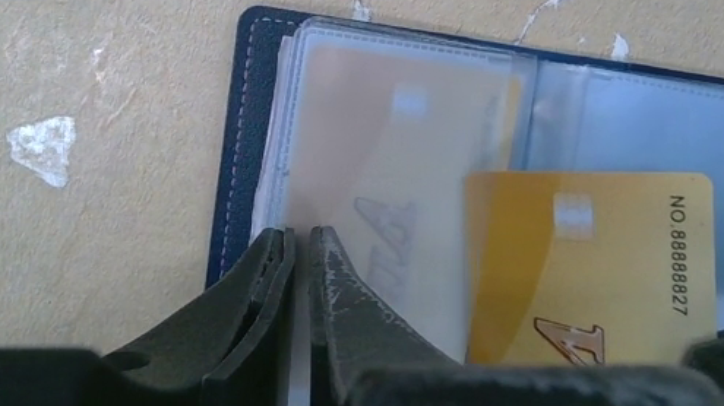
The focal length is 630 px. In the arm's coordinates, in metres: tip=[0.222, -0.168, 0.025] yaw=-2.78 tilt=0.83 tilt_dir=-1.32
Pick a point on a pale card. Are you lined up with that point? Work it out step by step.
Pale card: at (392, 174)
Spot straight below the gripper: (297, 232)
Gap right in the image ≈ 0.022 m
Gap up in the image ≈ 0.016 m
Image right, in the arm's axes = (cos(yaw), sin(yaw)) = (cos(-2.78), sin(-2.78)) = (-0.935, -0.354)
Image up, in the arm's axes = (-sin(yaw), cos(yaw)) = (0.354, -0.935)
Move = gap right · image right + gap up · image up = 0.022 · (-0.935, -0.354) + 0.016 · (0.354, -0.935) = (-0.015, -0.023) m
New position = tip + move = (0.222, -0.168) + (-0.015, -0.023) = (0.207, -0.191) m
Distance to move = √((-0.015)² + (-0.023)²) = 0.027 m
Lined up (within 0.02 m)? 0.027 ≥ 0.02, so no
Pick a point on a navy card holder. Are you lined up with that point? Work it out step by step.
Navy card holder: at (239, 145)
Spot straight below the gripper: (297, 232)
Gap right in the image ≈ -0.015 m
Gap up in the image ≈ 0.023 m
Image right, in the arm's axes = (cos(yaw), sin(yaw)) = (cos(-2.78), sin(-2.78)) = (-0.935, -0.354)
Image up, in the arm's axes = (-sin(yaw), cos(yaw)) = (0.354, -0.935)
Move = gap right · image right + gap up · image up = -0.015 · (-0.935, -0.354) + 0.023 · (0.354, -0.935) = (0.022, -0.016) m
New position = tip + move = (0.222, -0.168) + (0.022, -0.016) = (0.244, -0.184) m
Distance to move = √(0.022² + (-0.016)²) = 0.027 m
Lined up (within 0.02 m)? 0.027 ≥ 0.02, so no
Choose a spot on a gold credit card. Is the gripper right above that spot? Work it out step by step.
Gold credit card: at (590, 269)
Spot straight below the gripper: (297, 232)
Gap right in the image ≈ 0.069 m
Gap up in the image ≈ -0.007 m
Image right, in the arm's axes = (cos(yaw), sin(yaw)) = (cos(-2.78), sin(-2.78)) = (-0.935, -0.354)
Image up, in the arm's axes = (-sin(yaw), cos(yaw)) = (0.354, -0.935)
Move = gap right · image right + gap up · image up = 0.069 · (-0.935, -0.354) + (-0.007) · (0.354, -0.935) = (-0.067, -0.018) m
New position = tip + move = (0.222, -0.168) + (-0.067, -0.018) = (0.155, -0.186) m
Distance to move = √((-0.067)² + (-0.018)²) = 0.069 m
Lined up (within 0.02 m)? 0.069 ≥ 0.02, so no
